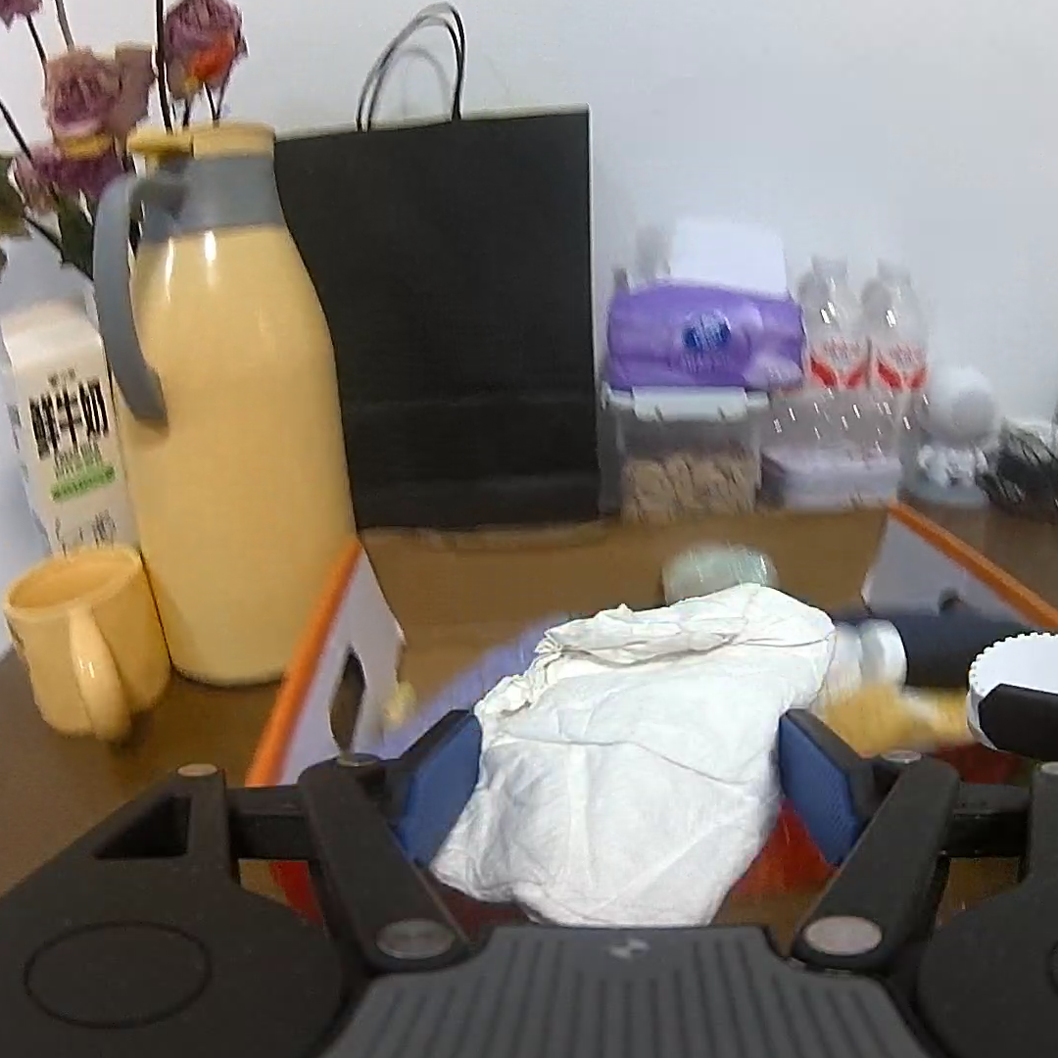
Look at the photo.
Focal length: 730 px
which nearer the purple tissue pack vs the yellow mug: the yellow mug
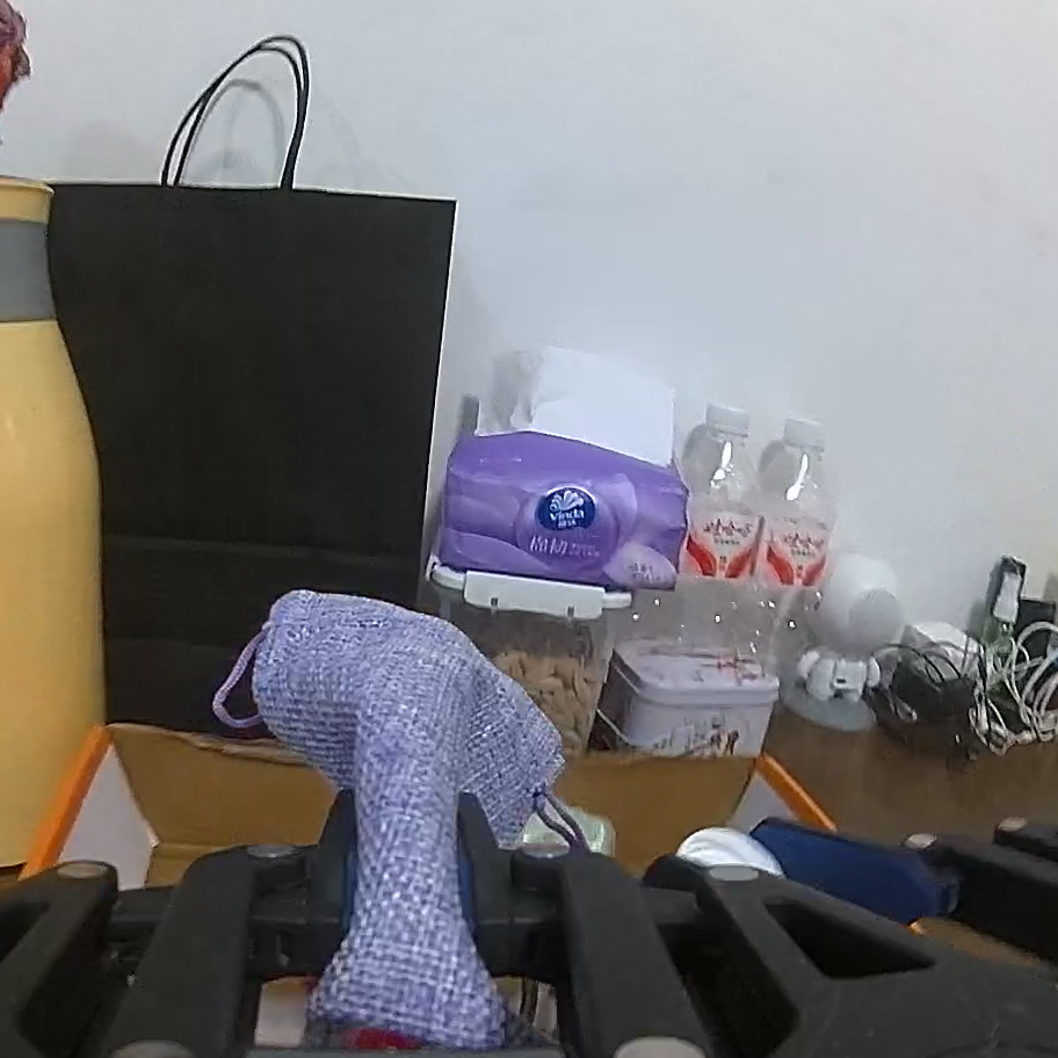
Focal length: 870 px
which nearer the purple cloth at column 372, row 689 vs the purple pouch: the purple cloth
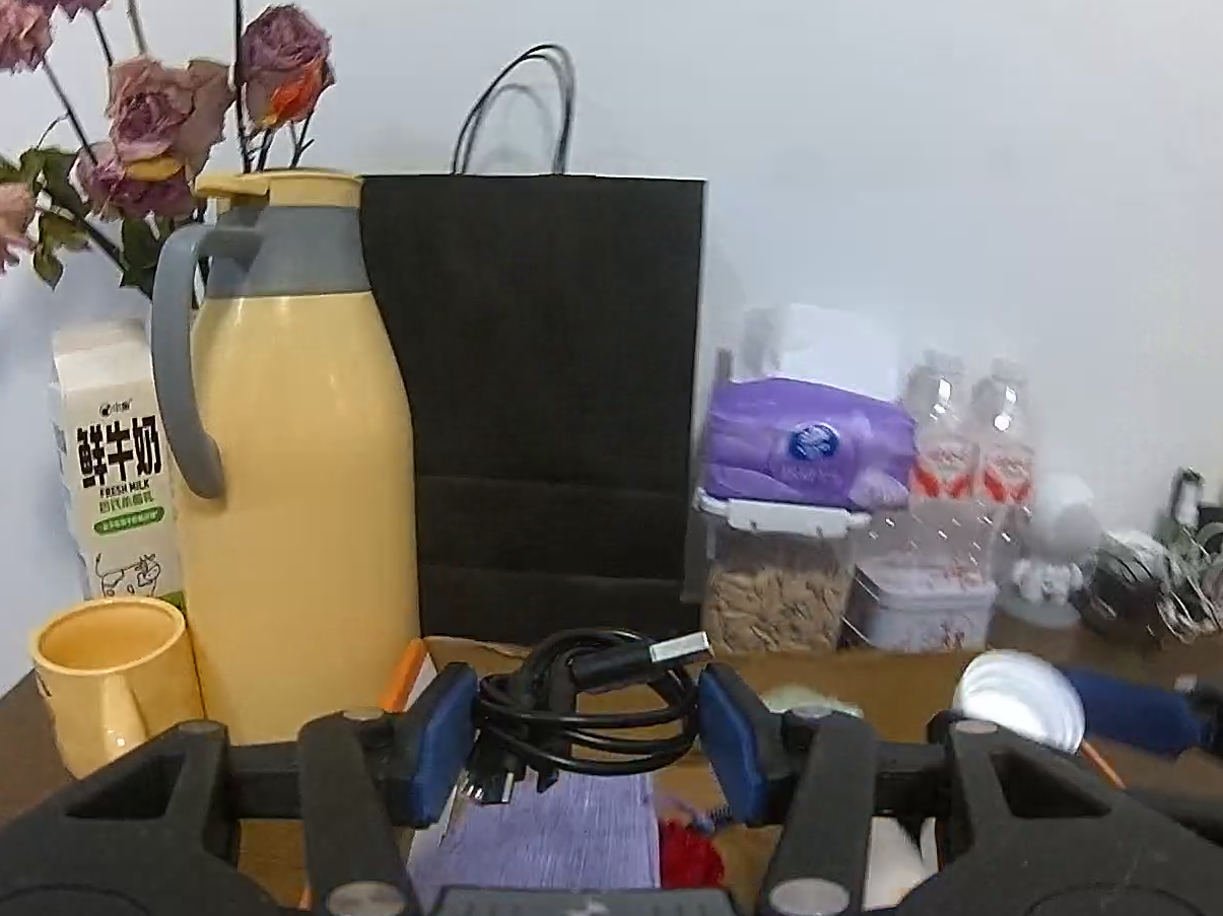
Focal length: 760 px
which nearer the purple pouch at column 778, row 441 vs the purple cloth at column 575, row 835: the purple cloth
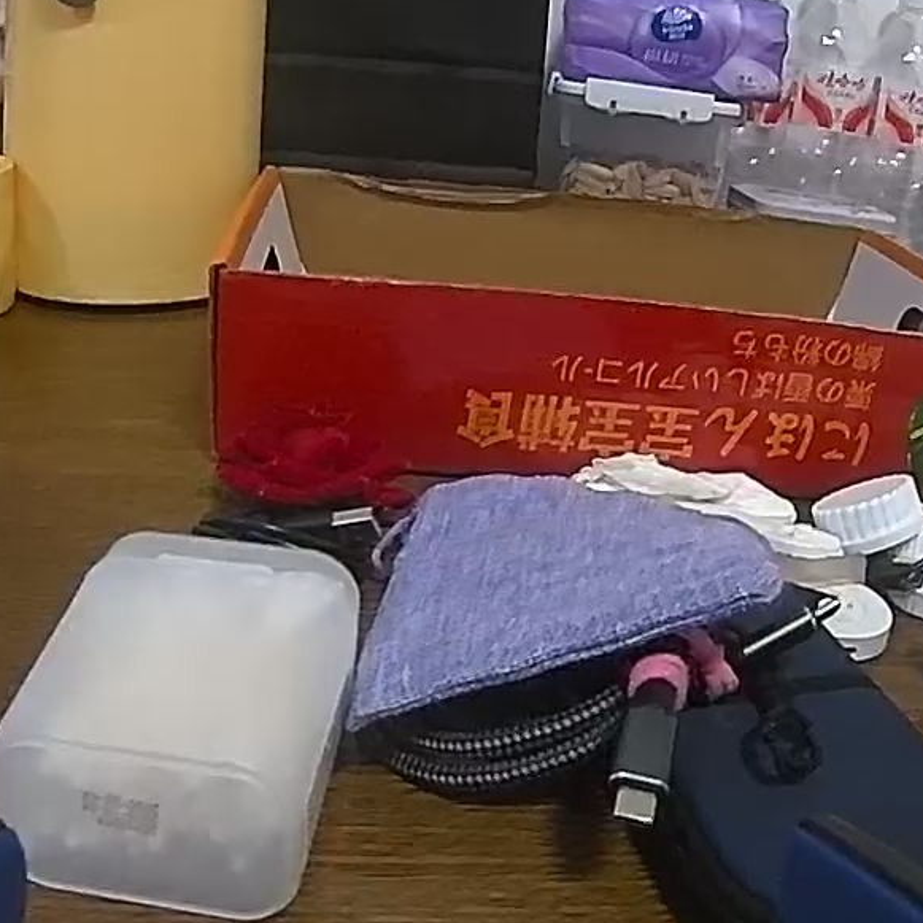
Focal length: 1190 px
which nearer the red cardboard box at column 478, row 331 vs the frosted plastic box at column 161, row 753: the frosted plastic box
